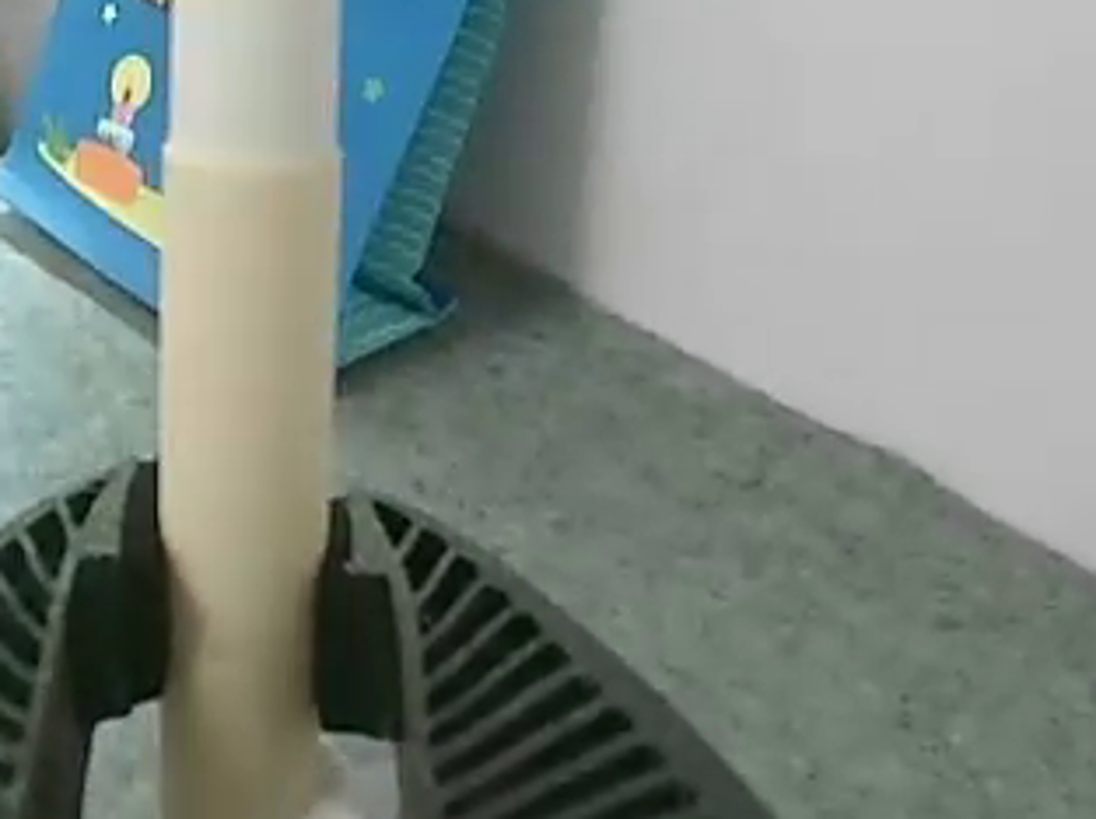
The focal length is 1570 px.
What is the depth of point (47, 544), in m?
0.118
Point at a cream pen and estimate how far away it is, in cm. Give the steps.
Location: (246, 425)
Edges: (162, 482), (330, 482)
Size in pixels = 330 - 162 = 168 px
Real size ≈ 1.3 cm
Distance = focal length · real size / size in pixels = 1570 · 1.3 / 168 = 12.1 cm
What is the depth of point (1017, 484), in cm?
48.9
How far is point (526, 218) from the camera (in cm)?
61.1
